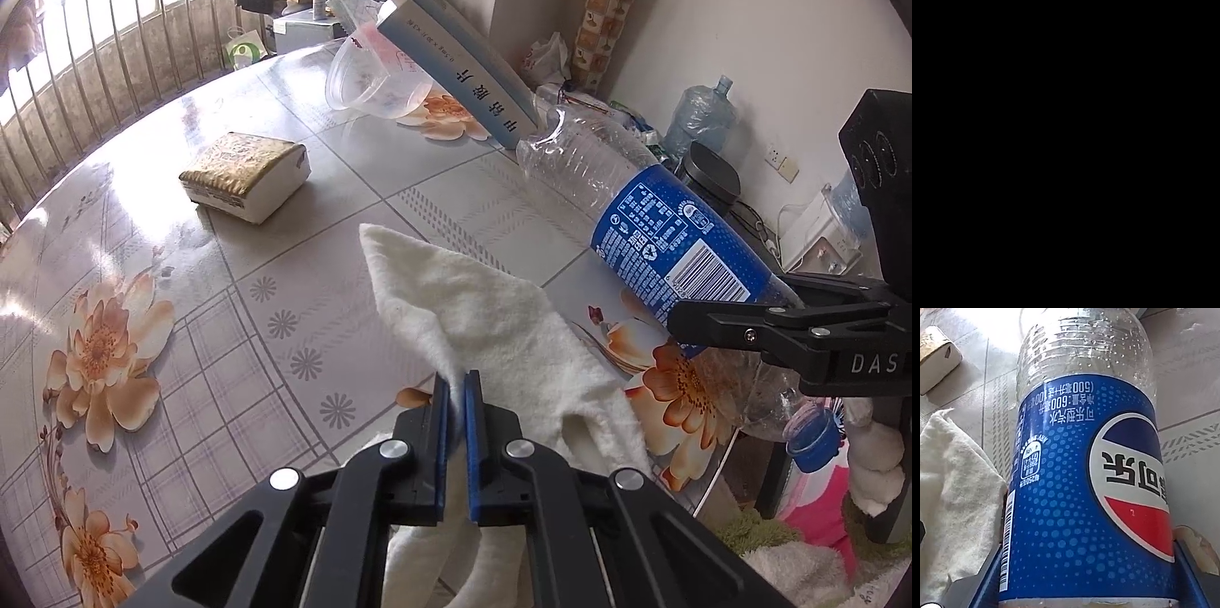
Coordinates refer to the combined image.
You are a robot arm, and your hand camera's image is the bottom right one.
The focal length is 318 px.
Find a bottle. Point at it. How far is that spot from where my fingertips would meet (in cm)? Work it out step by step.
Where the fingertips would meet: at (1089, 558), depth ≈ 12.9 cm
Bottle: at (1086, 460), depth ≈ 9.6 cm
Ahead = object depth - fingertip depth = 9.6 - 12.9 = -3.3 cm
Right of the fingertips ≈ -0.1 cm
Down from the fingertips ≈ -4.0 cm
Total distance = √(ahead² + right² + down²) = √((-3.3)² + (-0.1)² + (-4.0)²) = 5.2 cm
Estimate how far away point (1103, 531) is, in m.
0.085
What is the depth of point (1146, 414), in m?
0.114
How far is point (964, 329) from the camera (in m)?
0.308
